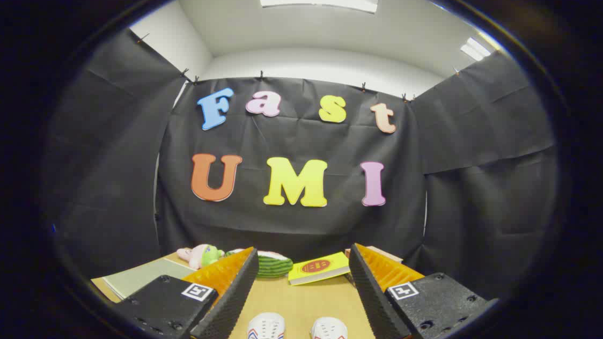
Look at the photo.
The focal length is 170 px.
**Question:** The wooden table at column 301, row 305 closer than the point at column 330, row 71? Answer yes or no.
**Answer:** Yes

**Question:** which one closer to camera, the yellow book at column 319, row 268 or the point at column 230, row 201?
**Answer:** The yellow book at column 319, row 268

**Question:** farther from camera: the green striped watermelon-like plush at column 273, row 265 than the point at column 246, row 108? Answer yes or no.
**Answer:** No

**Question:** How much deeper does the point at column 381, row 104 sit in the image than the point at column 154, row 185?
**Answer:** 22.8 cm

